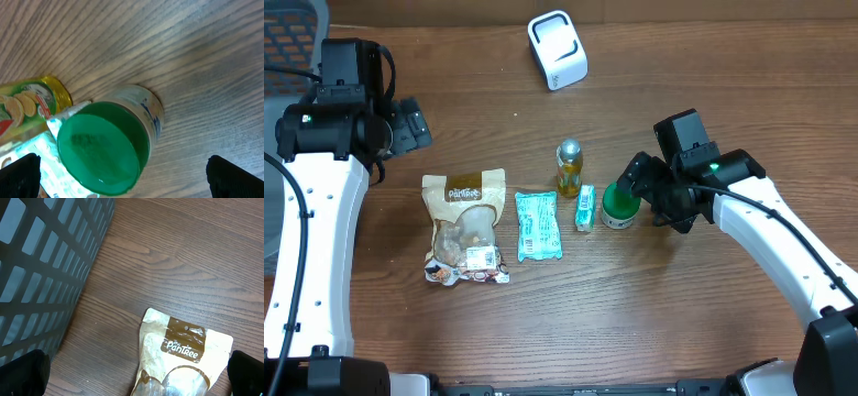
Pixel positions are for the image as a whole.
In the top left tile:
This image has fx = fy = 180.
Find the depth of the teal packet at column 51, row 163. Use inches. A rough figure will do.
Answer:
I'd say 9 in.
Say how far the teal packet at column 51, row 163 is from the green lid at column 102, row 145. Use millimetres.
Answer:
I get 156 mm.
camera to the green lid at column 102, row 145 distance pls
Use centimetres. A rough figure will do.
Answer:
Somewhere near 12 cm.
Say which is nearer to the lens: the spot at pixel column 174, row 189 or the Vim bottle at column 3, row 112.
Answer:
I'd say the Vim bottle at column 3, row 112.
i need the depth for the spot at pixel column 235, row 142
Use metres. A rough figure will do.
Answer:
About 0.17 m.
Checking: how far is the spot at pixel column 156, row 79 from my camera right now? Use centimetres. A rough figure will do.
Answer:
I'd say 18 cm.
